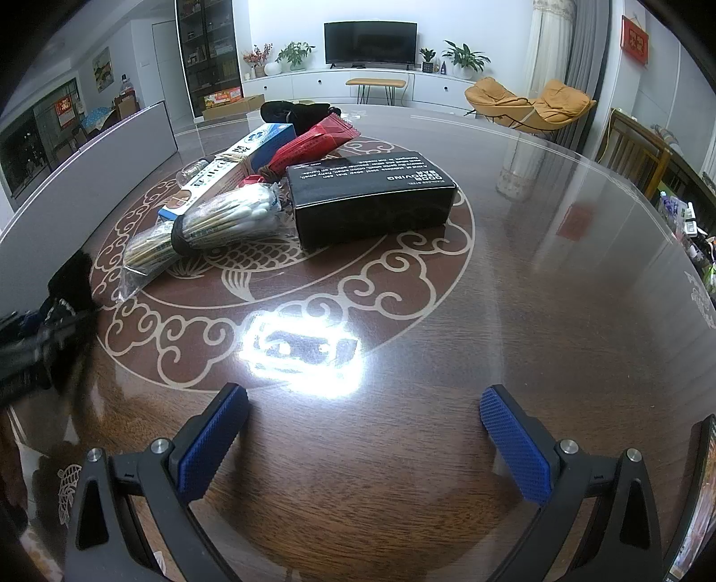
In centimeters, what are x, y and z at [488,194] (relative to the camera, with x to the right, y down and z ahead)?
(12.5, -11.1, 23.7)

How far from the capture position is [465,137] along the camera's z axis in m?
0.345

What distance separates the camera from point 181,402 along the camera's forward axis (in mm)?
118

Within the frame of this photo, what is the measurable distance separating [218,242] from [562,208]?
340 mm

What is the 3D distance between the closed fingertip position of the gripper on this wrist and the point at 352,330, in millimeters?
30

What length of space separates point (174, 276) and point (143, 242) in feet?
0.123

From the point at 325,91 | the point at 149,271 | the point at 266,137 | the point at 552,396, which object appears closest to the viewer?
the point at 552,396

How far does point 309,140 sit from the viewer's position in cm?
17.8

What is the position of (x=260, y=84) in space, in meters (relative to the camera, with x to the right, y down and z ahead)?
(-1.094, -2.383, 2.102)

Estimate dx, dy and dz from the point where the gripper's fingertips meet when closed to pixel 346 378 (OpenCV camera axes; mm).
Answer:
(-9, -2, 1)

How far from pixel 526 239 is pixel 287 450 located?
226 millimetres

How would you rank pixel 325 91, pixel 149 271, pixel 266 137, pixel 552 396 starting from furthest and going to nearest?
pixel 325 91
pixel 266 137
pixel 149 271
pixel 552 396

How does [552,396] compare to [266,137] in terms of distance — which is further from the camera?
[266,137]

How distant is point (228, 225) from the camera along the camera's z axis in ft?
0.529

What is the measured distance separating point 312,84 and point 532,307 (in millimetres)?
3040

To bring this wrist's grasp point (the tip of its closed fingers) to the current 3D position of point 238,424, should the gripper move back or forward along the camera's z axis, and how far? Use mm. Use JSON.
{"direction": "back", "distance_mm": 27}

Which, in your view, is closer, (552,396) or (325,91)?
(552,396)

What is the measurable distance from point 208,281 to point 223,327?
44mm

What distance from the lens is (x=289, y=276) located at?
0.169m

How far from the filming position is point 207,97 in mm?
2224

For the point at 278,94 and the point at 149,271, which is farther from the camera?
the point at 278,94

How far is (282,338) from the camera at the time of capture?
14.2 cm

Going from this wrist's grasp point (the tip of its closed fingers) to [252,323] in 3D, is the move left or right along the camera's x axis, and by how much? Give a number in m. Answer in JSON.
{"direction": "left", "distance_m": 0.064}

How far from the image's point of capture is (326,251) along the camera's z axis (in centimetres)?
18.2

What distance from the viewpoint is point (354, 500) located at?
0.096 meters

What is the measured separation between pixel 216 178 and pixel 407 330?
0.612 feet

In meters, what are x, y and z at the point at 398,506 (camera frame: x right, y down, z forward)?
(0.015, 0.084, 0.094)
